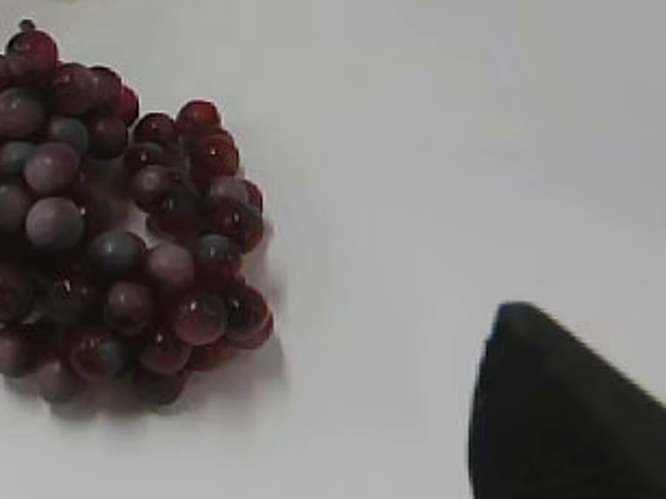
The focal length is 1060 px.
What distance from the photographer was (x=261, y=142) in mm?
428

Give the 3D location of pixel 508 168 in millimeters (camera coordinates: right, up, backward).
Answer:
(70, 33, -438)

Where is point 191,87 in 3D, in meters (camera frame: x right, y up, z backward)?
(-0.059, 0.067, -0.438)

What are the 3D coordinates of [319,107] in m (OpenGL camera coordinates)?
(-0.005, 0.059, -0.442)

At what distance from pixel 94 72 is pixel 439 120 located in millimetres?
146

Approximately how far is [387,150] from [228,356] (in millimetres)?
115

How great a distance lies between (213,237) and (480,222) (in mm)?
120

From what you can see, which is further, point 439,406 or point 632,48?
point 632,48

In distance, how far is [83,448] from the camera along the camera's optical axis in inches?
13.70

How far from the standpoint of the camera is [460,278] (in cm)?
40.6

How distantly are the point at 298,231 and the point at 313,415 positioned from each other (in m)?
0.075

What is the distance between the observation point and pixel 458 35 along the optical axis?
476 mm

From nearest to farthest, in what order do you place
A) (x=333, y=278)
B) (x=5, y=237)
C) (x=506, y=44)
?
(x=5, y=237)
(x=333, y=278)
(x=506, y=44)

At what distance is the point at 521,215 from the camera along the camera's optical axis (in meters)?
0.426

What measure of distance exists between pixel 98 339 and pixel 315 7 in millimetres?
208

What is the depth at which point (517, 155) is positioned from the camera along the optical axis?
44.2 centimetres

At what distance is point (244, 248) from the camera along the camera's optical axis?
35.8 centimetres

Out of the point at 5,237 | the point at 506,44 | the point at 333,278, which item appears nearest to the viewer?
the point at 5,237

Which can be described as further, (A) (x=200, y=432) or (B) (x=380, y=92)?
(B) (x=380, y=92)

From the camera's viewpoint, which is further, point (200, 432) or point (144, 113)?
point (144, 113)

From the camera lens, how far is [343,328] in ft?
1.270

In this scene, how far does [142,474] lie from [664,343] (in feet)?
0.633

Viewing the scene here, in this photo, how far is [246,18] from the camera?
464 millimetres
